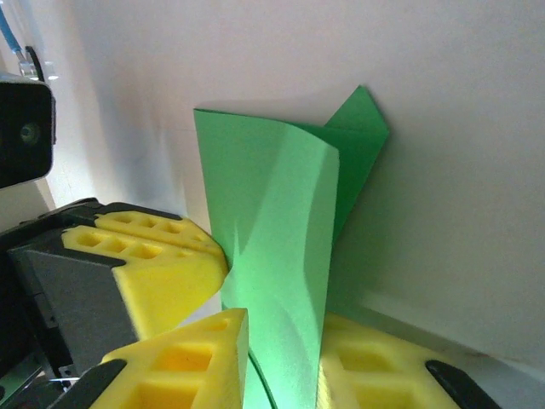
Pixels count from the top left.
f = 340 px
Question: What's the camera depth reading for the spot at (181,77)? No need to be exact.
Answer: 5 inches.

Question: What's the camera depth reading for the spot at (57,336)? No need to be exact.
Answer: 5 inches.

Question: What's the camera depth reading for the spot at (407,93)? No need to be exact.
Answer: 3 inches.

Question: What's the camera depth reading for the spot at (284,71)? No need to be exact.
Answer: 4 inches.

Question: What's the camera depth reading for the spot at (85,357)? No need to be exact.
Answer: 5 inches.

Question: What's the camera depth reading for the spot at (322,110)? No need to be exact.
Answer: 3 inches.

Question: Check: the spot at (335,169) nearer than 2 inches to camera?
Answer: No.

